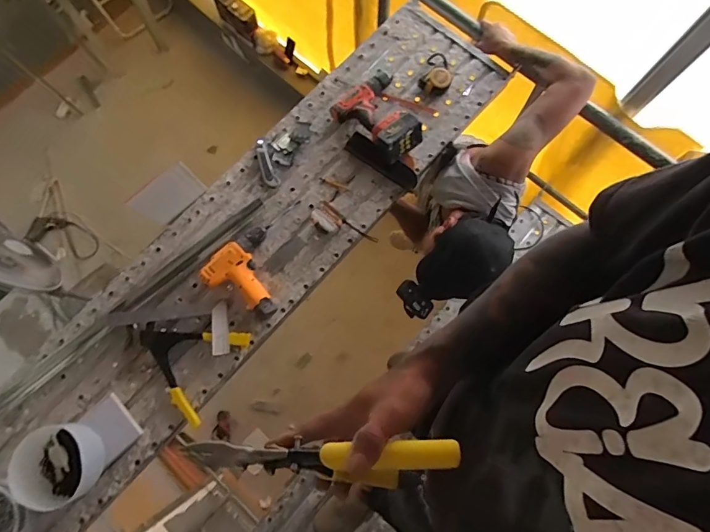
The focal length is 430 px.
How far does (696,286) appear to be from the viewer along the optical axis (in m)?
0.23

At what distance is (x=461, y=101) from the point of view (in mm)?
1177

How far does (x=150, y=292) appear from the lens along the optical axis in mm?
1052

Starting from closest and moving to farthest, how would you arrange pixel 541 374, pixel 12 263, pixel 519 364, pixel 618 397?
pixel 618 397 < pixel 541 374 < pixel 519 364 < pixel 12 263

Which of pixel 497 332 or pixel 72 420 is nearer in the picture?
pixel 497 332

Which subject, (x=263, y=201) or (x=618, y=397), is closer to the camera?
(x=618, y=397)

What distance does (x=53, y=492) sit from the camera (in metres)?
0.91

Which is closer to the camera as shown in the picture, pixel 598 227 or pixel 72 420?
pixel 598 227

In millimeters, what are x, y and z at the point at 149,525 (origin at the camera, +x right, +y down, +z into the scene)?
(-792, 999, 1651)

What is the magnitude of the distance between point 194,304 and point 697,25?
1.37 metres

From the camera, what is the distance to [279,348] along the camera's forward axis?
8.929ft

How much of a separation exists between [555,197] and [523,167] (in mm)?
638

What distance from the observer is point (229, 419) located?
2.57 meters

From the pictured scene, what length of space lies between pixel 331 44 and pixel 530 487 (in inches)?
106.60

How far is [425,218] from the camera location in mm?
1388

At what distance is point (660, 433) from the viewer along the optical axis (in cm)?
21.4

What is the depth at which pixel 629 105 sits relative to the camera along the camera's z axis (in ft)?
4.24

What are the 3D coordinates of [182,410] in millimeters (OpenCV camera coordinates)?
(-396, 331, 982)

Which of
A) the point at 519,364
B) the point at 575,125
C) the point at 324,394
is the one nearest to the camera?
the point at 519,364

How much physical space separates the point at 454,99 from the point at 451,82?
4.9 centimetres

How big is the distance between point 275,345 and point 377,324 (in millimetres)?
660

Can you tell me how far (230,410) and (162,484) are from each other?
0.65 meters

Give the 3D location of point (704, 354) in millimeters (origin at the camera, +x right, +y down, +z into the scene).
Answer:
(169, 43, 208)
